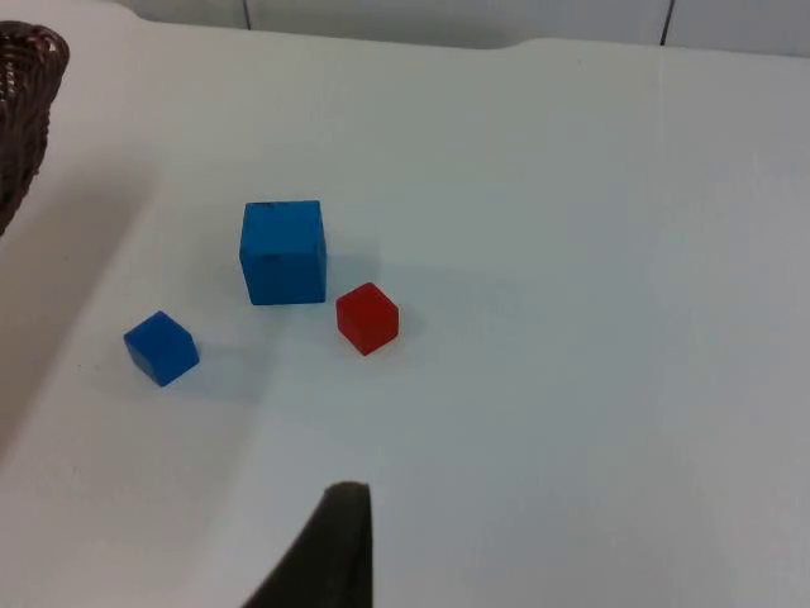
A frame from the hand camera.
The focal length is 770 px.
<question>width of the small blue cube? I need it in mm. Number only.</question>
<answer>37</answer>
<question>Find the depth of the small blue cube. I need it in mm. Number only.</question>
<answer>462</answer>
